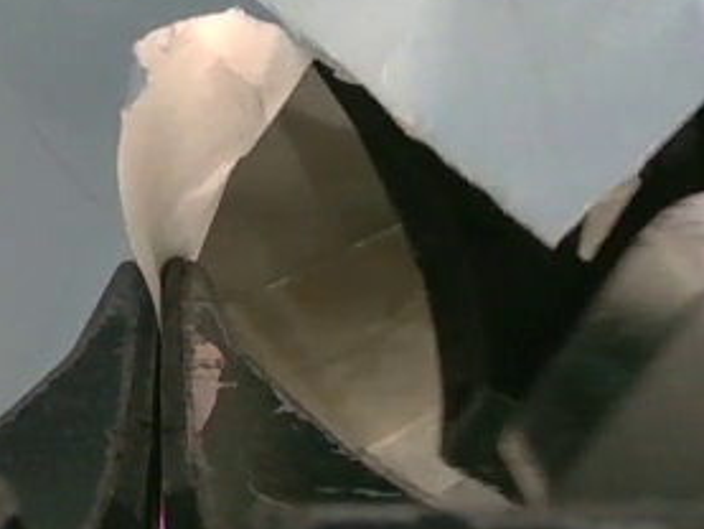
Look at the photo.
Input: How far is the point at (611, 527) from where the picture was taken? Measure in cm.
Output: Approximately 3.6 centimetres.
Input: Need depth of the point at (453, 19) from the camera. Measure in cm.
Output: Approximately 11.2 centimetres.
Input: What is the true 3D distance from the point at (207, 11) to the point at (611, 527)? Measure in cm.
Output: Approximately 9.7 centimetres.
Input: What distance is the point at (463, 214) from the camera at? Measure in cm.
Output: Approximately 20.8 centimetres.
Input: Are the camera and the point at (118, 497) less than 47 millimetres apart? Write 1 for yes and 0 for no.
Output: 0
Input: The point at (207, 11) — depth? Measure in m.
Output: Approximately 0.123 metres.
